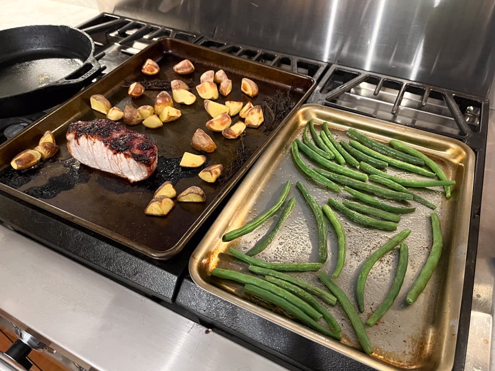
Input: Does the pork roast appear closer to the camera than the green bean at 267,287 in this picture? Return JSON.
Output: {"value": false}
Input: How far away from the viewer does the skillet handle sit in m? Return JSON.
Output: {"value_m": 0.731}
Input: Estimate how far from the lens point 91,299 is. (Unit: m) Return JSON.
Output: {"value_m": 0.545}
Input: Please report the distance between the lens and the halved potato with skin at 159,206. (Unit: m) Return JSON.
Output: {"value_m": 0.585}
